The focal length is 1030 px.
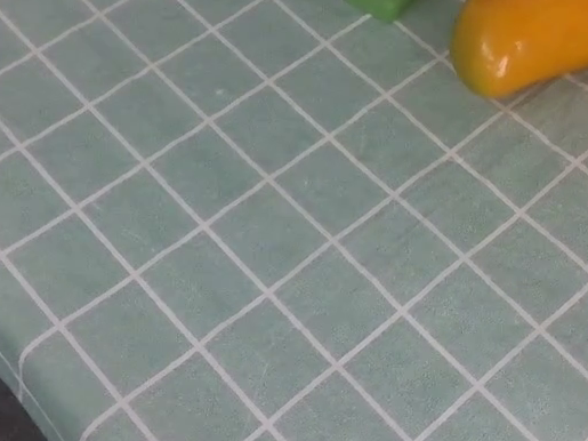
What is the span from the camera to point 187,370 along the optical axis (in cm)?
46.0

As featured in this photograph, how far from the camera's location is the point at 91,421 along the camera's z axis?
17.67 inches

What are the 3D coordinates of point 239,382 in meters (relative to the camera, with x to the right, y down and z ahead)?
(-0.024, 0.070, 0.456)

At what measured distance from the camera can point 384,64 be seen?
550 millimetres

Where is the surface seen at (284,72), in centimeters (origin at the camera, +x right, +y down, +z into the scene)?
(-0.5, -7.9, 54.8)

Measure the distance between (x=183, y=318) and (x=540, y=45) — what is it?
0.712 ft

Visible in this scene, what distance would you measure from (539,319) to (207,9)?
25.1 cm

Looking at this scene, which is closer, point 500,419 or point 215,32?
point 500,419

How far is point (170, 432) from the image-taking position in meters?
0.445

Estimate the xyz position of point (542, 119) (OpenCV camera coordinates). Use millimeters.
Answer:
(129, -52, 528)

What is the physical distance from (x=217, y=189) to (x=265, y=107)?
2.16 inches

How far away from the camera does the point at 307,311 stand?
47.3 cm

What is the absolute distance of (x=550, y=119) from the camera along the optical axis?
528mm

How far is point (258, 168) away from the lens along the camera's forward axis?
0.515 meters

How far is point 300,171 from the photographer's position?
0.514m

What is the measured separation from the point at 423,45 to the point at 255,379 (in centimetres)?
21.1

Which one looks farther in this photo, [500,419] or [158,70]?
[158,70]

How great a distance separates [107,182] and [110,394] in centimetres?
11.1

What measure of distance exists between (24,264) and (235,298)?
10.0 cm

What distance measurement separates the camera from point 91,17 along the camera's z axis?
571 mm
